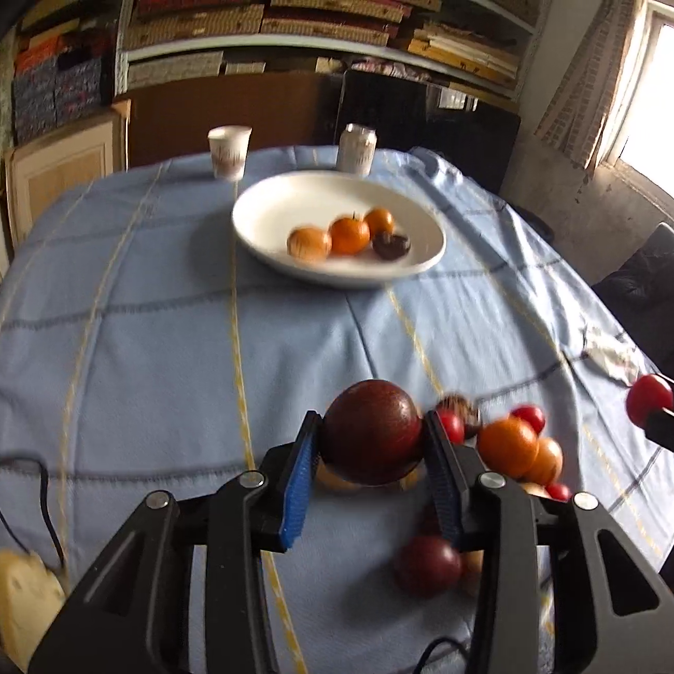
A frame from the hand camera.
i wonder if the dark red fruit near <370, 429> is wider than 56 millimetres no
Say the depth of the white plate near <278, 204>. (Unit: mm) 387
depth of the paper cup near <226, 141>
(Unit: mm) 390
